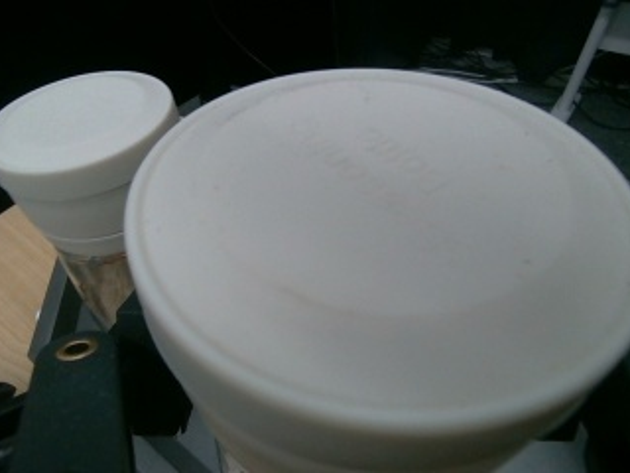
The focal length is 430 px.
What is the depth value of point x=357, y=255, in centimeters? Approximately 6.6cm
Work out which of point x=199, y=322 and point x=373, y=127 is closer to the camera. Point x=199, y=322
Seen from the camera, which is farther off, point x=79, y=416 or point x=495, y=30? Point x=495, y=30
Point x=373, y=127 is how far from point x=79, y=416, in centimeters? Approximately 7.1cm
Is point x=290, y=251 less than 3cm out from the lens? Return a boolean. False
